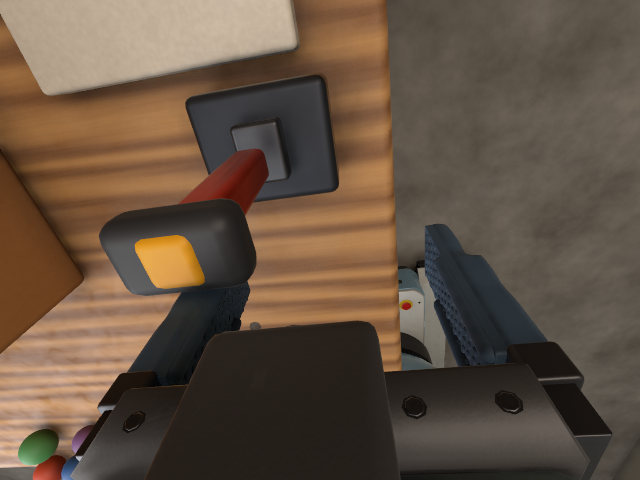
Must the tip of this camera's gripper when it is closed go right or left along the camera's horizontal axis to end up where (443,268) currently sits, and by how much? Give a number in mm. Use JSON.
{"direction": "right", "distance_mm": 41}

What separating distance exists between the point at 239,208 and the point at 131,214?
41mm

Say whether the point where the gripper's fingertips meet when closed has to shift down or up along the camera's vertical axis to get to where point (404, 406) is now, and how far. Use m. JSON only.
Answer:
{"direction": "down", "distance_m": 0.023}

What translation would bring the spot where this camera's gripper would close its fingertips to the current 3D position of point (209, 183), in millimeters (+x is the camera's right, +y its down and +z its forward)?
(-62, -39, 0)

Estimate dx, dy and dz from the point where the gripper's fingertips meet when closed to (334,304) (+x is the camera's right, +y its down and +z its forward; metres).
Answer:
(0.015, 0.080, 0.274)

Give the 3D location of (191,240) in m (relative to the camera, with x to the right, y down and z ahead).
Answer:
(-0.046, 0.000, 0.110)

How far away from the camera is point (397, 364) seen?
489 millimetres

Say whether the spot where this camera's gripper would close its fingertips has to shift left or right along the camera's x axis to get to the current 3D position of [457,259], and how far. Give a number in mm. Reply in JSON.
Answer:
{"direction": "right", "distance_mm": 46}

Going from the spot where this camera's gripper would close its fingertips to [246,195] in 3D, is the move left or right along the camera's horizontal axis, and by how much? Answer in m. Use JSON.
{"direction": "left", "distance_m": 0.047}

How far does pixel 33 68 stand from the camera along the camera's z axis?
272mm

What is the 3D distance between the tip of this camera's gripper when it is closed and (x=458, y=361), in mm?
73

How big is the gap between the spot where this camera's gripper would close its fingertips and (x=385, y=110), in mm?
211

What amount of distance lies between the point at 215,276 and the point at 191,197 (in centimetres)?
4.6

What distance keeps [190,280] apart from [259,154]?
0.120 meters

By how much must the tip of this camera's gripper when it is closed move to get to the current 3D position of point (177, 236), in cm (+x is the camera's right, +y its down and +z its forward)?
(-5.6, -1.2, -4.9)

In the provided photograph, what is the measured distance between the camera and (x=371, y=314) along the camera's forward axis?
17.23 inches

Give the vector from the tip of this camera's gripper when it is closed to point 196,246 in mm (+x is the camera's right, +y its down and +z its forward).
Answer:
(-50, -8, -47)

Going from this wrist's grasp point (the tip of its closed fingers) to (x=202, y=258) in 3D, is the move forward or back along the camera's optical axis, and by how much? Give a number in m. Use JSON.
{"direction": "back", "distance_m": 0.045}

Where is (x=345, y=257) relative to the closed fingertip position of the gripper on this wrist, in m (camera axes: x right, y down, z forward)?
(0.027, 0.012, 0.234)

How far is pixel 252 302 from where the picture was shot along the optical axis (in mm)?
436
